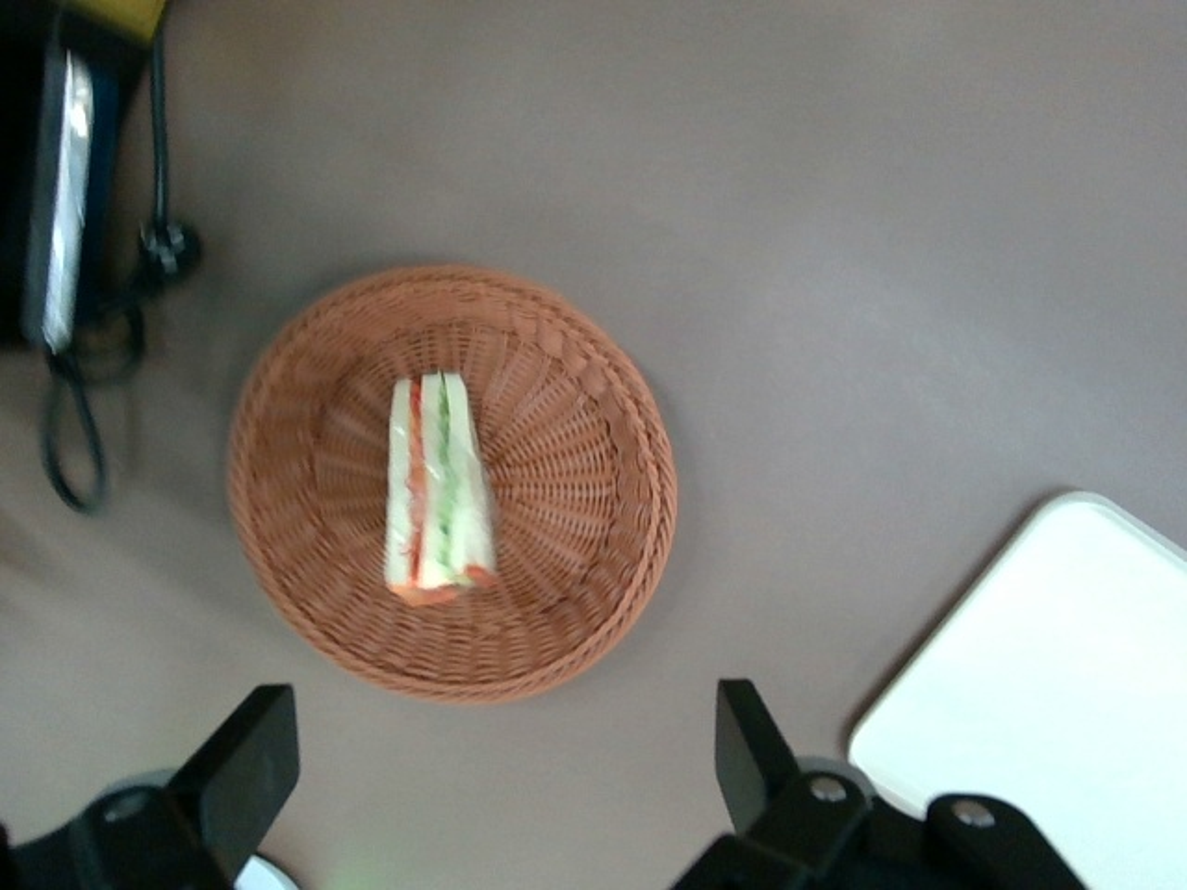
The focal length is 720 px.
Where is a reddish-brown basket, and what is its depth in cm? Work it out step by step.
Pixel: (603, 575)
Opposite edges: (230, 483), (676, 483)
Size in pixels = 676 - 230 = 446 px
Real size ≈ 29.5 cm
Distance = focal length × real size / size in pixels = 720 × 29.5 / 446 = 47.6 cm
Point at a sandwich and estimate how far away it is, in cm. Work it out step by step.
Pixel: (434, 484)
Opposite edges: (389, 491), (487, 483)
Size in pixels = √((487 - 389)² + (491 - 483)²) = 98 px
Real size ≈ 6.0 cm
Distance = focal length × real size / size in pixels = 720 × 6.0 / 98 = 44.1 cm
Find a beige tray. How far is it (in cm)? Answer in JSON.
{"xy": [1058, 705], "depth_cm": 52.2}
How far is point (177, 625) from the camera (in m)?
0.559
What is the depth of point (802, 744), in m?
0.546
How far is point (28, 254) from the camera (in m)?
0.405
